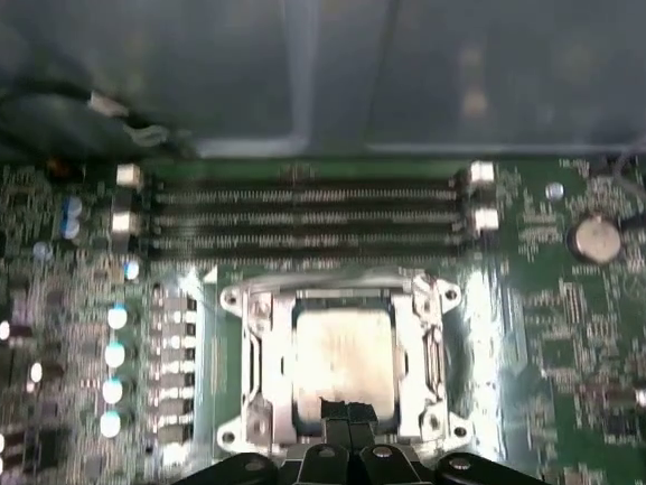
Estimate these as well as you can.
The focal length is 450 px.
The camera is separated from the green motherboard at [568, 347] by 191 millimetres.
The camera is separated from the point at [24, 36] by 127 millimetres.
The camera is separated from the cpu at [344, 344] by 180 millimetres.
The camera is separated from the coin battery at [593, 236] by 196 millimetres.
